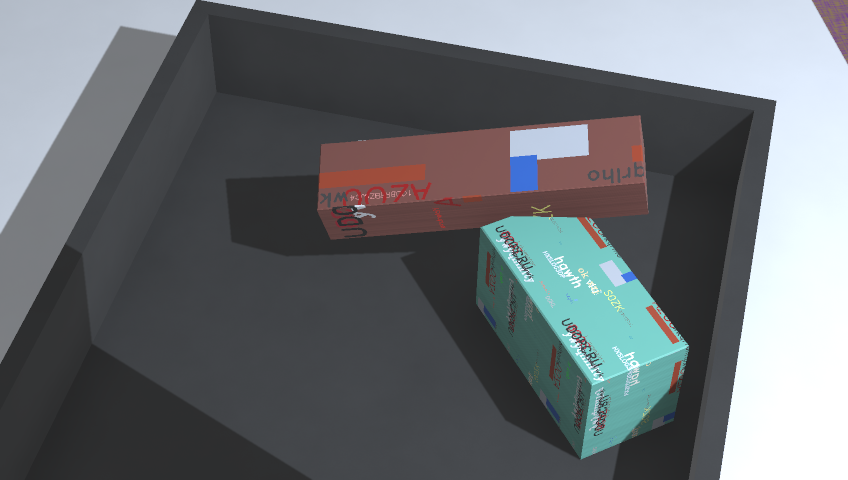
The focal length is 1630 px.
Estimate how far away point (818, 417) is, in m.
0.99
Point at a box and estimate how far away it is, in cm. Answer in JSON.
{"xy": [580, 328], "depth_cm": 93.3}
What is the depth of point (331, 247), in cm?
107.0
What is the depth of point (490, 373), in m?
1.00
